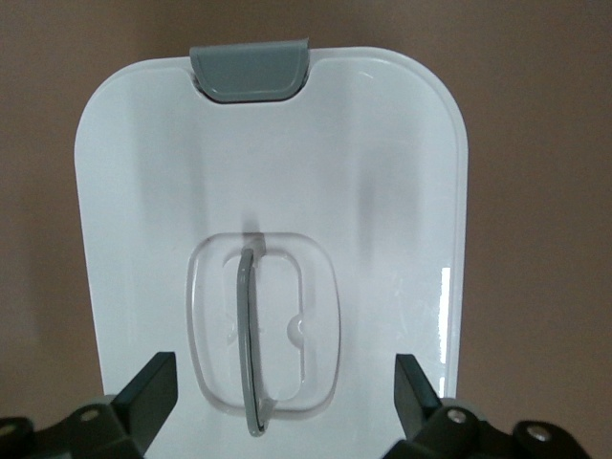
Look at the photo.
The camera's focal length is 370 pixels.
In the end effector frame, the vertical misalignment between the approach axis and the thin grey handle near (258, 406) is 57 millimetres down.
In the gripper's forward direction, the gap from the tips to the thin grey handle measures 71 millimetres.
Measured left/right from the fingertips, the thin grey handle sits 23 millimetres to the left.
